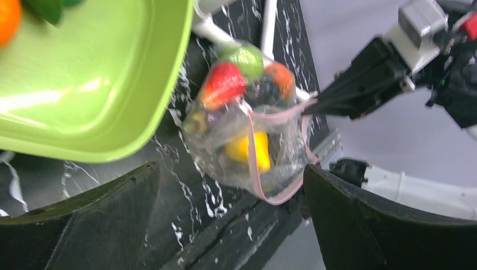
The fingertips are 0.199 m off the table.
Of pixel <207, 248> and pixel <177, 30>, pixel <207, 248> is lower.
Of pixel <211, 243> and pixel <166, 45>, pixel <211, 243> is lower.
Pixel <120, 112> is 0.016 m above the table.
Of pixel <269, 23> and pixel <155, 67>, pixel <155, 67> is higher.
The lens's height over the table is 0.304 m.
